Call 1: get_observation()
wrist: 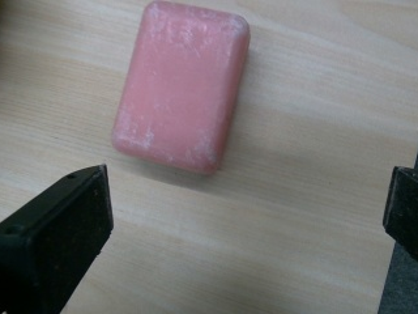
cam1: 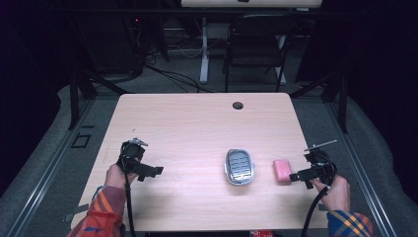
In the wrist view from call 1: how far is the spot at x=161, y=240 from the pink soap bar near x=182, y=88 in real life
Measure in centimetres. 8.5
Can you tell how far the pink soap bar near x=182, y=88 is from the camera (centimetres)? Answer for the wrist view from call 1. 13.1
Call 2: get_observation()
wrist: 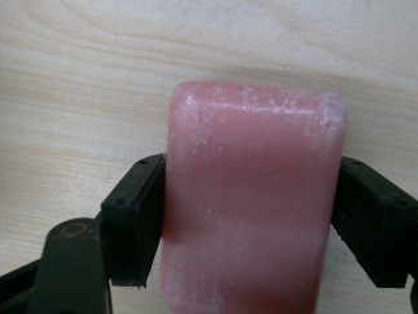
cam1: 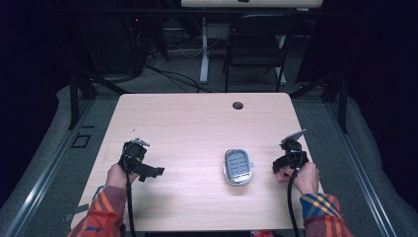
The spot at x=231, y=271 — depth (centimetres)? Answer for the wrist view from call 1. 15.5
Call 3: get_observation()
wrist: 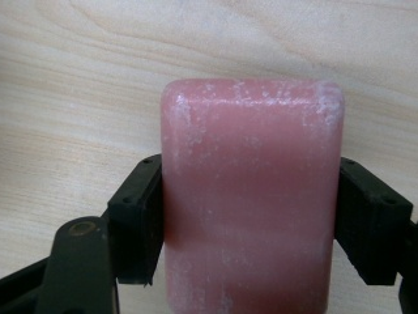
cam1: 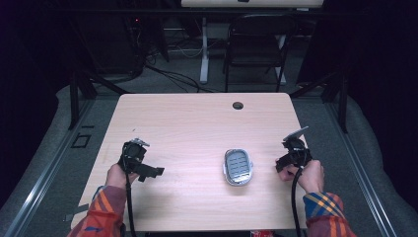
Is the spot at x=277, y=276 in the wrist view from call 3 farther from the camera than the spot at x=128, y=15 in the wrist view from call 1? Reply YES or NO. NO
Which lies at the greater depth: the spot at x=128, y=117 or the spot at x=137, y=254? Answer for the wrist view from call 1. spot at x=137, y=254
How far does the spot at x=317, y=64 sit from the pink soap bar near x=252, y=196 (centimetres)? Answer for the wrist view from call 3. 7.4
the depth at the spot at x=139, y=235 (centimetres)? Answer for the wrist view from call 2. 6.9
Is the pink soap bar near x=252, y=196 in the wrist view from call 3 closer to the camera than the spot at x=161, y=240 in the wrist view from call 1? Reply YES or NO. YES
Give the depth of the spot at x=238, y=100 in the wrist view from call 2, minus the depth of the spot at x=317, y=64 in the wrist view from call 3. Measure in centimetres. -4.5
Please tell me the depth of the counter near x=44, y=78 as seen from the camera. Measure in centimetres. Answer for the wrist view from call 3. 13.2
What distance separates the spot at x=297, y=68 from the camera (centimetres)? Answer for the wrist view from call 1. 15.5
